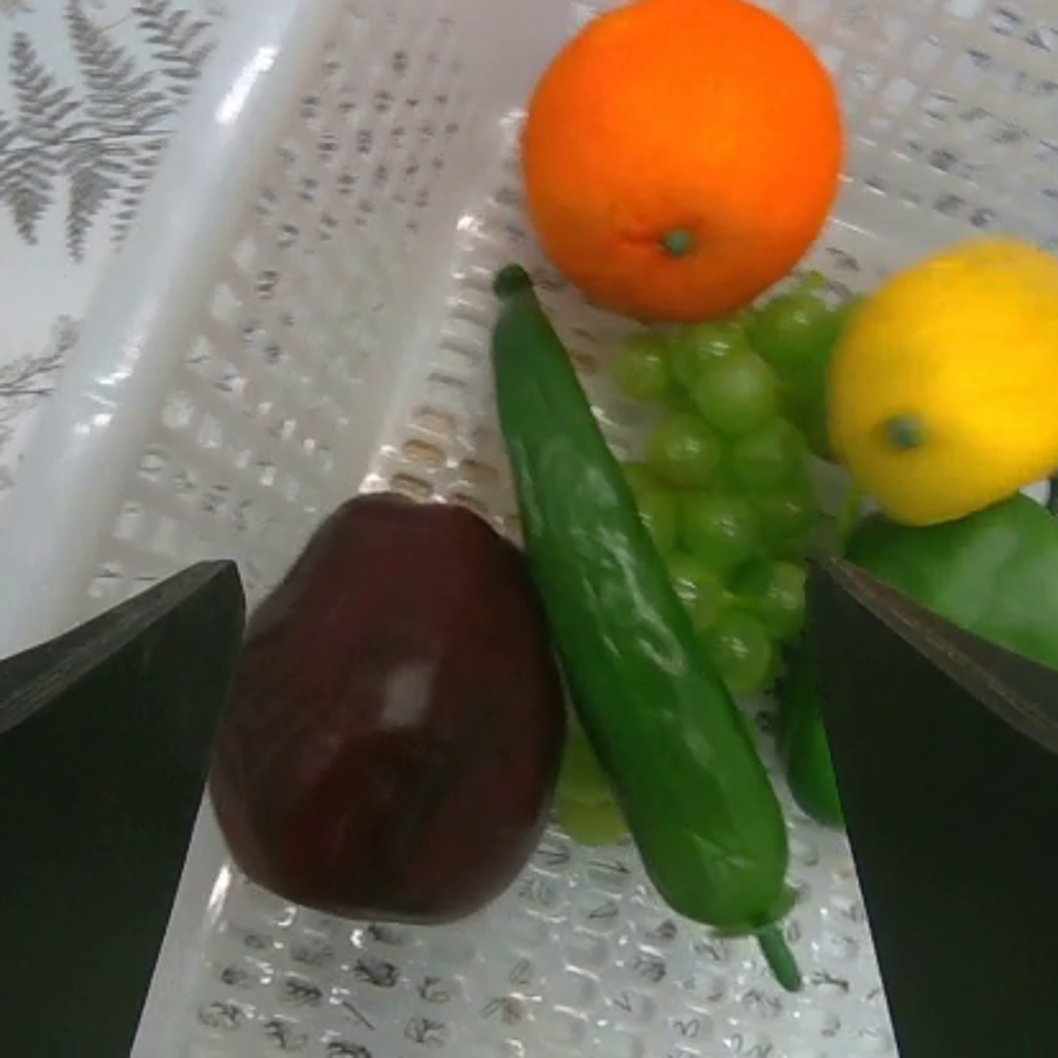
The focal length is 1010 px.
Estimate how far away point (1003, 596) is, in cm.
20.5
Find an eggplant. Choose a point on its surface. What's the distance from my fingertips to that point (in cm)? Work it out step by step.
Where the fingertips would meet: at (520, 585), depth ~ 14.9 cm
Eggplant: at (389, 744), depth ~ 17.9 cm
Ahead = object depth - fingertip depth = 17.9 - 14.9 = 3.0 cm
Right of the fingertips ~ -2.4 cm
Down from the fingertips ~ 3.2 cm
Distance = sqrt(ahead**2 + right**2 + down**2) = sqrt(3.0**2 + (-2.4)**2 + 3.2**2) = 5.0 cm
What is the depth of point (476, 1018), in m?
0.241
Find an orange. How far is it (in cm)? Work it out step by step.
Location: (686, 118)
Edges: (522, 155), (842, 155)
Span in the image = 842 - 522 = 320 px
Real span ~ 7.4 cm
Depth = focal length * real span / span in the image = 1010 * 7.4 / 320 = 23.4 cm
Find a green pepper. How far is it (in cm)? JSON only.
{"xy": [668, 732], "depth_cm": 20.0}
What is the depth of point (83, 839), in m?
0.097
